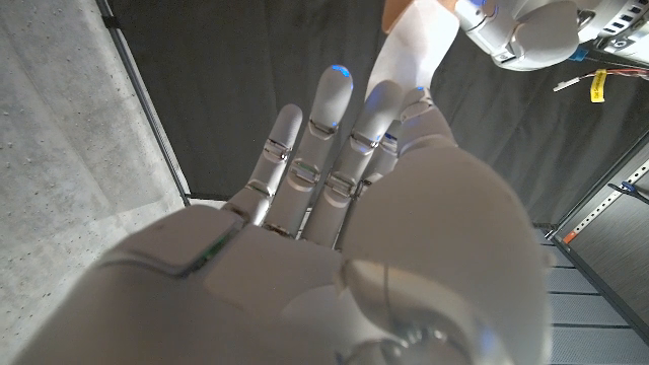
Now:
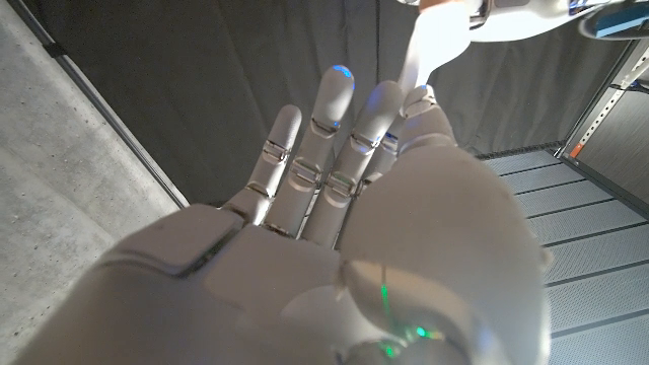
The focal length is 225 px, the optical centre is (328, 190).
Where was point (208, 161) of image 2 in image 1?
[218, 154]
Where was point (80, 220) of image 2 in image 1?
[84, 178]
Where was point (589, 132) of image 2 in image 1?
[584, 223]
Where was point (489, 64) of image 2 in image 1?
[497, 136]
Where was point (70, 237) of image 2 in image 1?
[70, 192]
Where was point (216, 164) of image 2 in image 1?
[225, 159]
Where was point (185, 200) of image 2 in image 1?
[186, 185]
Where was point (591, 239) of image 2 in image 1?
[571, 329]
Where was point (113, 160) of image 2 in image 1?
[130, 130]
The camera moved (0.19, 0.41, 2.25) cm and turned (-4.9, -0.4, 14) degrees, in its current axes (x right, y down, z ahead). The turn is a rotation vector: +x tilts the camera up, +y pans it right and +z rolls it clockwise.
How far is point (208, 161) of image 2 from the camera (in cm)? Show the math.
Same point in image 1: (218, 154)
Lens distortion: small
With the camera's turn undone = (218, 154) rotated by (4.9, 0.4, -14) degrees = (211, 162)
Shift in x = 211 - 208 = 3 px, too small to triangulate
Depth by eye ≈ 76.4 cm
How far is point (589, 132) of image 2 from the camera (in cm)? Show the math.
Same point in image 1: (584, 223)
Lens distortion: small
With the camera's turn undone = (584, 223) rotated by (4.9, 0.4, -14) degrees = (586, 140)
Shift in y = 140 - 132 = 8 px, too small to triangulate
Depth by eye ≈ 164.8 cm
